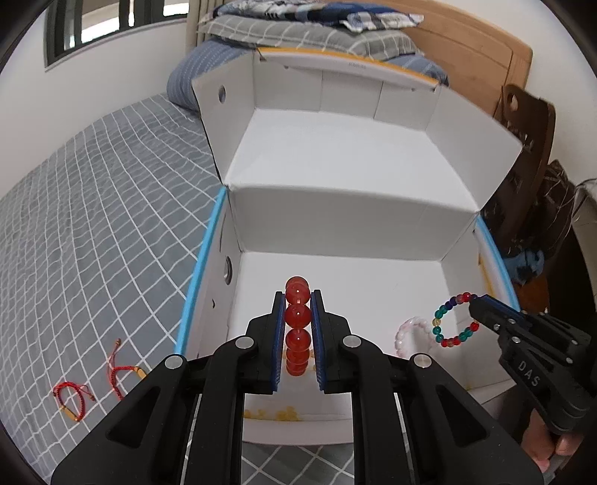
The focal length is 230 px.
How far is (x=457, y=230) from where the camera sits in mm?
272

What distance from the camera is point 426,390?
4.7 centimetres

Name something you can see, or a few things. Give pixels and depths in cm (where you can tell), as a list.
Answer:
- red bead bracelet [297, 321]
- pink bracelet [409, 332]
- open white box [336, 187]: 23.6 cm
- bed [93, 205]

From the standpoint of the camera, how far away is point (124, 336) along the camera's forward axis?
21.8 cm

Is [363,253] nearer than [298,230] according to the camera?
No

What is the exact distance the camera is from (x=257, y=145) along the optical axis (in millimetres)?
277

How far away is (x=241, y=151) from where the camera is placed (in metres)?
0.266

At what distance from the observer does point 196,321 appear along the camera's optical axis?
15.7 centimetres

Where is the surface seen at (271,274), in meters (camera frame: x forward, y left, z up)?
(0.303, 0.033, -0.038)

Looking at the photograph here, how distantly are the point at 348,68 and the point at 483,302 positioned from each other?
0.376 m

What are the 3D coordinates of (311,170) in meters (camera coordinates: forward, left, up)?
(0.250, -0.017, 0.084)

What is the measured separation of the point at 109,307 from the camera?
0.783ft

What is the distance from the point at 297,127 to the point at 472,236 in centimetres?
30.2

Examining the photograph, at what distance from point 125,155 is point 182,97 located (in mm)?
310

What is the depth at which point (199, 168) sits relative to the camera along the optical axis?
471 mm

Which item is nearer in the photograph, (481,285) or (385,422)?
(385,422)

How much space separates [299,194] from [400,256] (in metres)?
0.191

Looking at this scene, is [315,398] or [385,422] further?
[315,398]
